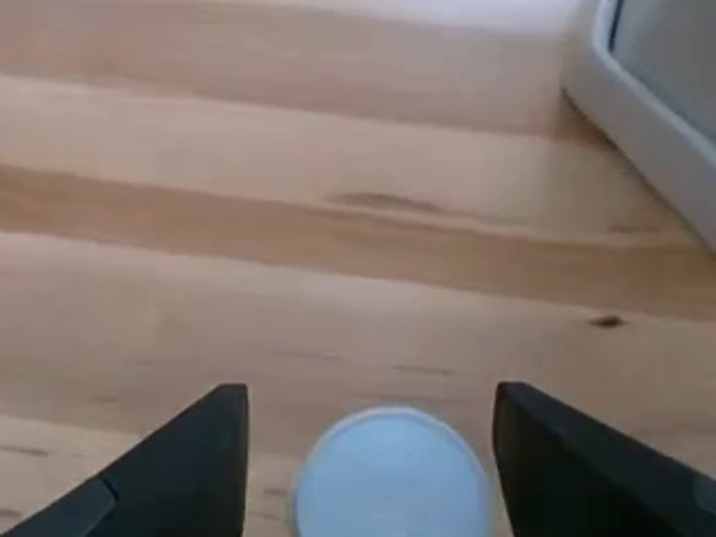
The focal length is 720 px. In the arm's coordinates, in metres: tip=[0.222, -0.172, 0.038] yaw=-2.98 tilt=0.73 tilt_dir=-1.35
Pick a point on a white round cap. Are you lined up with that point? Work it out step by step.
White round cap: at (393, 506)
Where the gripper would land if lowered straight down: (385, 409)
Offset right in the image ≈ 0.001 m
Offset up in the image ≈ -0.015 m
Image right, in the arm's axes = (cos(yaw), sin(yaw)) = (cos(-2.98), sin(-2.98)) = (-0.987, -0.161)
Image up, in the arm's axes = (-sin(yaw), cos(yaw)) = (0.161, -0.987)
Move = offset right × image right + offset up × image up = 0.001 × (-0.987, -0.161) + (-0.015) × (0.161, -0.987) = (-0.003, 0.015) m
New position = tip + move = (0.222, -0.172) + (-0.003, 0.015) = (0.219, -0.157) m
Distance to move = √((-0.003)² + 0.015²) = 0.015 m
Lined up (within 0.02 m)? 0.015 < 0.02, so yes
